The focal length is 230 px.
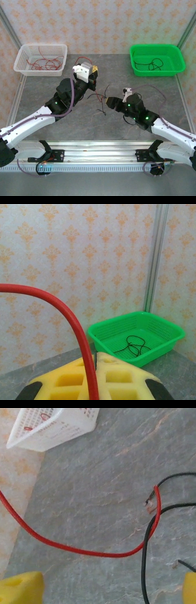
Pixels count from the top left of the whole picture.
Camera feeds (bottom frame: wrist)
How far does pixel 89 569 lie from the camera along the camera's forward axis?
383 millimetres

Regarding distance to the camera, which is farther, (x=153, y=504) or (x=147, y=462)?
(x=147, y=462)

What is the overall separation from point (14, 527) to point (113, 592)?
50.6cm

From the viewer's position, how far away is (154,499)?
12.84 inches

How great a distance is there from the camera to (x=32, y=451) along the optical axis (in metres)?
0.79

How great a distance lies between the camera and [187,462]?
0.30 meters

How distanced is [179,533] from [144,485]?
0.10 meters

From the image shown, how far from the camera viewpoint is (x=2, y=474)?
0.72 meters

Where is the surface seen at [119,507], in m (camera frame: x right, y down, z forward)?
(0.036, 0.003, 0.378)

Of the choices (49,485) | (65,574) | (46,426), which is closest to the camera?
(65,574)

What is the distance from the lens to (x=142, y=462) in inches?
14.59

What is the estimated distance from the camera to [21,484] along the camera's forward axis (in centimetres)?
75.9

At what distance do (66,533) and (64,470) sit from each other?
0.606 ft

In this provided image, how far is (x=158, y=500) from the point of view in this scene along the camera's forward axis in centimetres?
30.4

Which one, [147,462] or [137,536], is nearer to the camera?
[137,536]

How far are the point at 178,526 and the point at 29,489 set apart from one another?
600 millimetres

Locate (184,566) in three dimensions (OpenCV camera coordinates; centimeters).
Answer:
(10.0, 7.1, 25.8)
